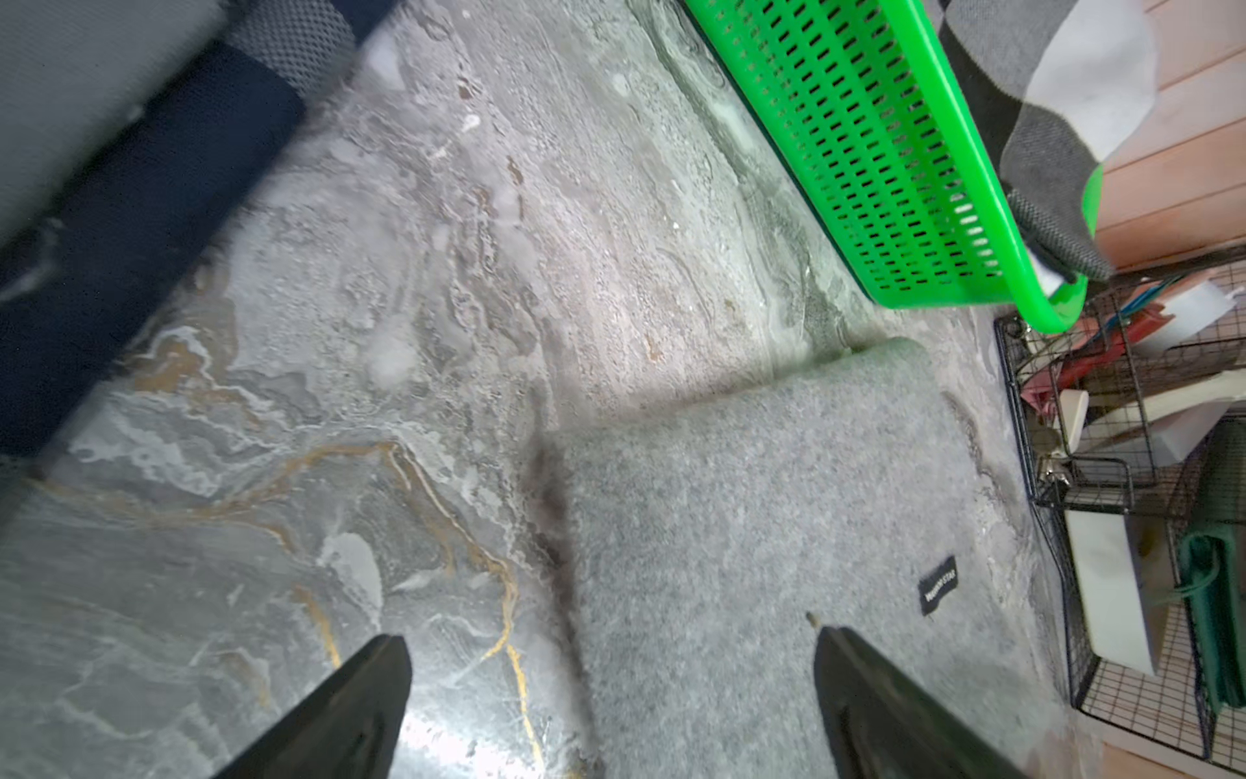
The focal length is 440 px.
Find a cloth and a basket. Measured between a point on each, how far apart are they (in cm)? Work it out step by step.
Cloth: at (110, 271), depth ≈ 11.4 cm
Basket: at (841, 71), depth ≈ 21.3 cm
Offset across the image ≈ 27.0 cm
Depth offset = 21.3 - 11.4 = 9.9 cm
Distance = √(offset across the image² + depth offset²) = √(27.0² + 9.9²) = 28.8 cm
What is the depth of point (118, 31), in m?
0.110
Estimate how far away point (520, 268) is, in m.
0.185
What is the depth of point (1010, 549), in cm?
40.3
